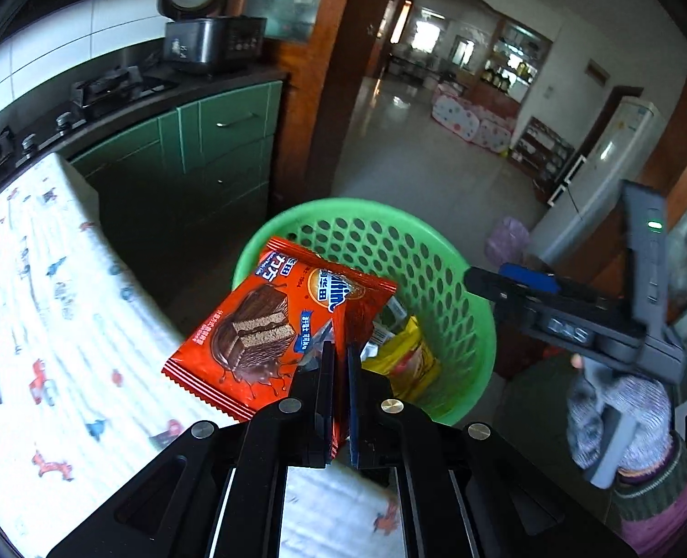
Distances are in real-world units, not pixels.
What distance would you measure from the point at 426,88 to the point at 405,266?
5.566 meters

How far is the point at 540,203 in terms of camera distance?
2648mm

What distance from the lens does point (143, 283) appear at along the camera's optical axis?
0.755 metres

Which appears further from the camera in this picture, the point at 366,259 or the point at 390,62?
the point at 390,62

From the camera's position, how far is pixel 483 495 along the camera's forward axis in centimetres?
4.5

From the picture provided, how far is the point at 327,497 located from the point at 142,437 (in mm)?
125

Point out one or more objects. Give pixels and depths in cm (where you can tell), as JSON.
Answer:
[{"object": "white patterned cloth", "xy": [43, 327]}, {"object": "red chocolate-cake wrapper", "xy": [266, 336], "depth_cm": 13.5}, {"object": "green basket", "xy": [472, 313], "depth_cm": 30.2}]

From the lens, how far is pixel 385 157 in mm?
2088

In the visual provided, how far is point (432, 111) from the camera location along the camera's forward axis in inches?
124.74

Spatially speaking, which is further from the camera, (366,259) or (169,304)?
(169,304)

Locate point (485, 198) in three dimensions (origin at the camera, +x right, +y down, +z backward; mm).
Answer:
(1223, -693, -2151)

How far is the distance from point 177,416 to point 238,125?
844mm

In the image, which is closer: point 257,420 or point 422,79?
point 257,420

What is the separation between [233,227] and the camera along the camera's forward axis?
1057mm

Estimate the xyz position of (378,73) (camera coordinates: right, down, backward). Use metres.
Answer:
(0.621, -3.637, -4.004)

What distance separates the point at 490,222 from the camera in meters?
1.940

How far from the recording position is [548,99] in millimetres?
2394

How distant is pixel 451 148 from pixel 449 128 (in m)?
0.714
